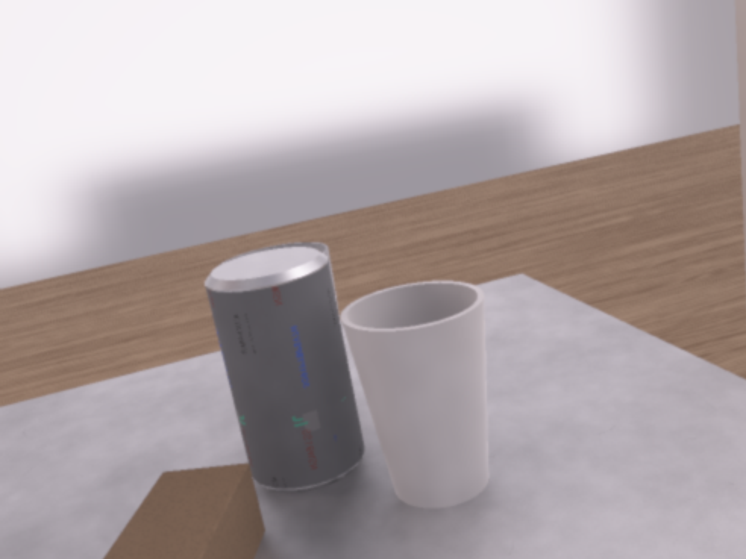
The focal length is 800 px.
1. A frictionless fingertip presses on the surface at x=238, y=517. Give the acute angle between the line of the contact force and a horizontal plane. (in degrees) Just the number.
0
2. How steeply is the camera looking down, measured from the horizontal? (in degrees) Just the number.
16
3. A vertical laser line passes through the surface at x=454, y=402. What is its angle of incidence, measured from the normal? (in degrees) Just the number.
84
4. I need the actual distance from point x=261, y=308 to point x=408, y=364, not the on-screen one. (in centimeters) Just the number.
8.4
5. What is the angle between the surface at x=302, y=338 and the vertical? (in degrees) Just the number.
0
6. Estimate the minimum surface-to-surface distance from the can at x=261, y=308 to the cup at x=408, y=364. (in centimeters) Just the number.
1.5
